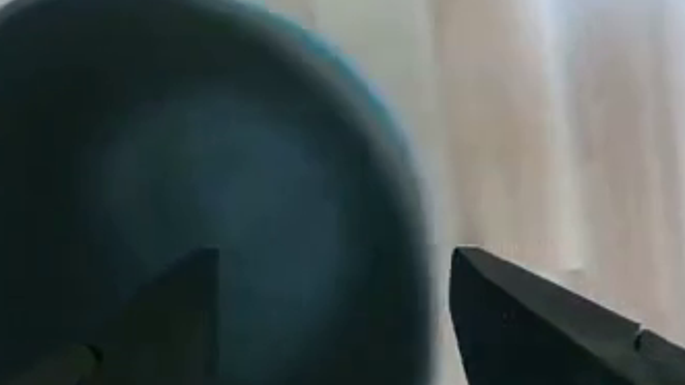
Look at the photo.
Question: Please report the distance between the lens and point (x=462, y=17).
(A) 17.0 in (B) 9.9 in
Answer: B

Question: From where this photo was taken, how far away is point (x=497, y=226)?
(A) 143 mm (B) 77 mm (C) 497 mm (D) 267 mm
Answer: D

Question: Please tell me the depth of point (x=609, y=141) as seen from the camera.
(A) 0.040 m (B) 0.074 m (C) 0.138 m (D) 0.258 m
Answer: D

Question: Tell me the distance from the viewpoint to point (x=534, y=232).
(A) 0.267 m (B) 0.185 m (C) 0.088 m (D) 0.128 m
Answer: A

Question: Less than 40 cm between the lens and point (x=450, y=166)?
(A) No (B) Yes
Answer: B

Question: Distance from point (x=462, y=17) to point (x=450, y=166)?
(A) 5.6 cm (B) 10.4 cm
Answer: A

